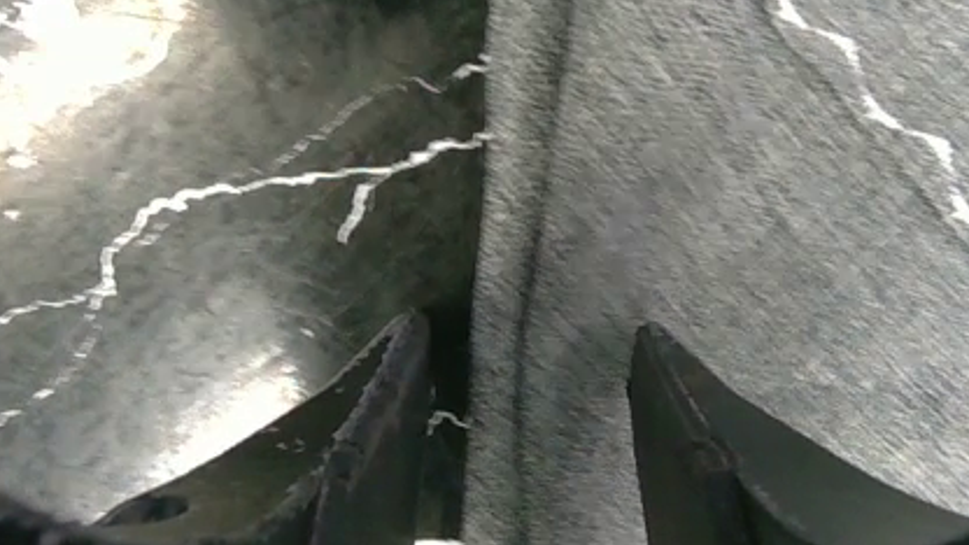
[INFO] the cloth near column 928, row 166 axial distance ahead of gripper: 2.5 centimeters
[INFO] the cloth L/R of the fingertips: right
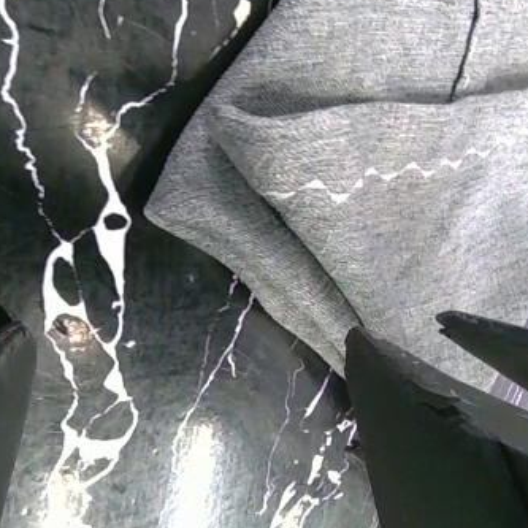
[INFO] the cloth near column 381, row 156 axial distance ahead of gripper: 7.1 centimeters
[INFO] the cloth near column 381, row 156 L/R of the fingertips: right
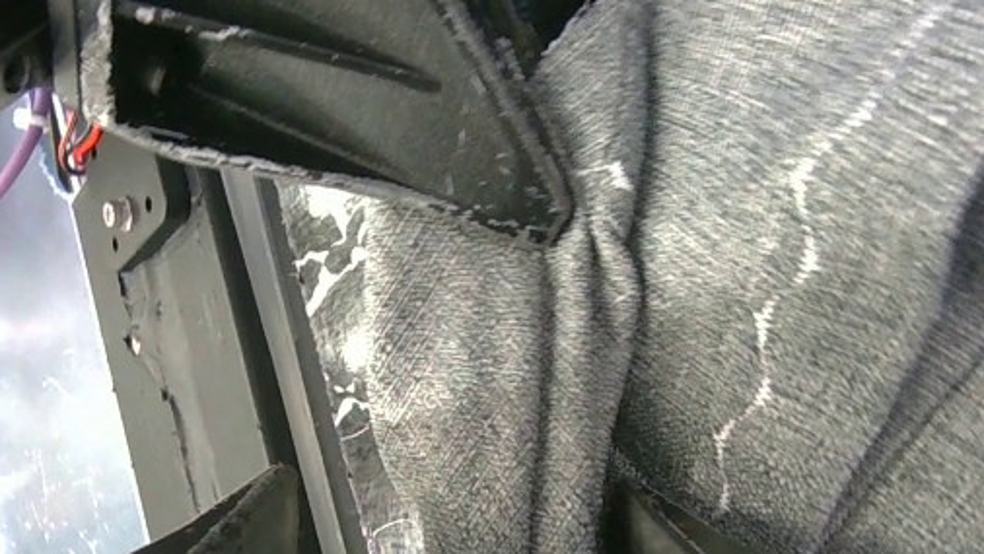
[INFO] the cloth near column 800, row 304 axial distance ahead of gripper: 0.8 centimeters
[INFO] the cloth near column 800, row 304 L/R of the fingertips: right
